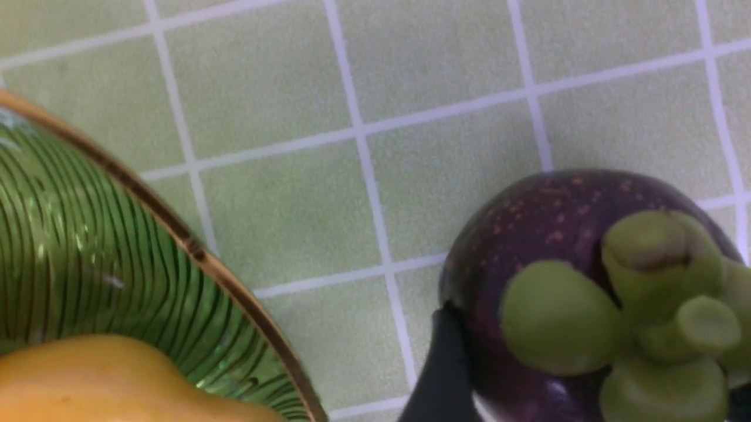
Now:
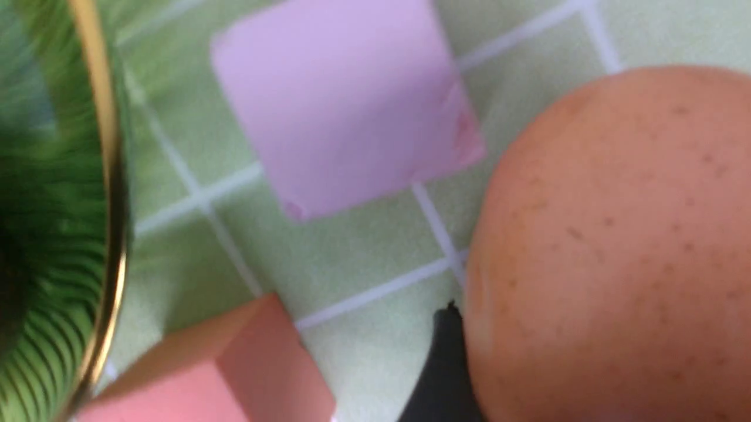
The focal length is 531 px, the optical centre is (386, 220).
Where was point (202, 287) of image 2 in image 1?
out of view
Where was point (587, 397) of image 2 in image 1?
out of view
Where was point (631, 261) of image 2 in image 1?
out of view
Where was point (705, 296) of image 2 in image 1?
out of view
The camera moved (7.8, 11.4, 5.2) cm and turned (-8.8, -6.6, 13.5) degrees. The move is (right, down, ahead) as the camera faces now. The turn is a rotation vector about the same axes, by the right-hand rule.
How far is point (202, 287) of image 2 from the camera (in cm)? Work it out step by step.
Same point in image 1: out of view, so can't triangulate
Depth by eye ~ 13.1 cm
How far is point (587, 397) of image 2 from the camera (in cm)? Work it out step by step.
Same point in image 1: out of view, so can't triangulate
Depth by eye ~ 7.2 cm
